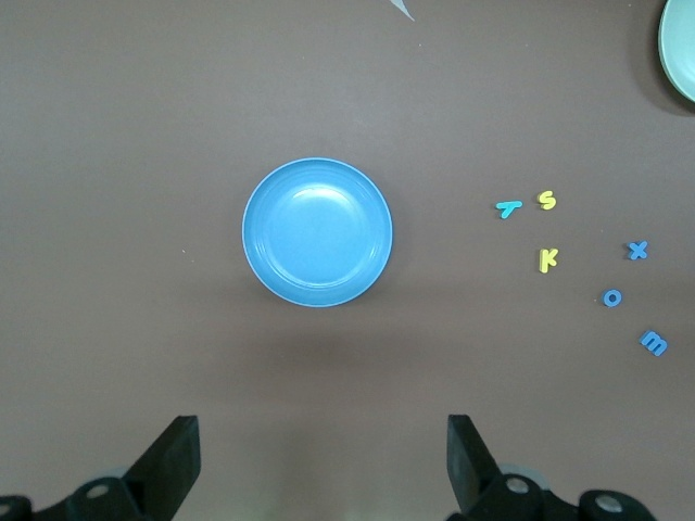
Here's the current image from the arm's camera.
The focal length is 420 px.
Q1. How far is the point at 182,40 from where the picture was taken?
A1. ~532 mm

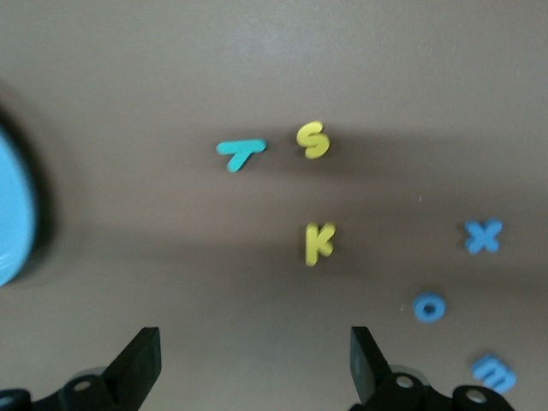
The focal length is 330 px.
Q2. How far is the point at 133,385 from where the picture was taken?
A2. ~123 mm

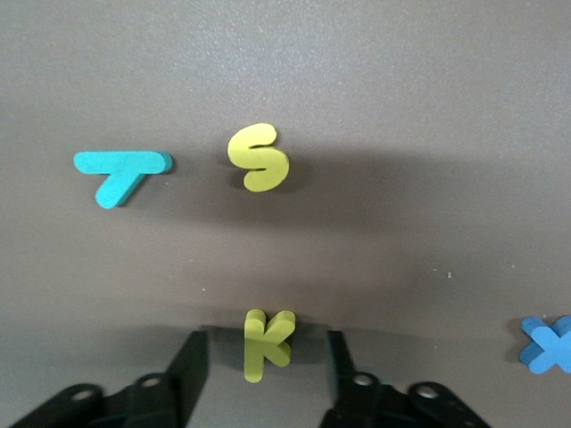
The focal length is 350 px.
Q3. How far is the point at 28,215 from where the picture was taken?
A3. ~144 mm

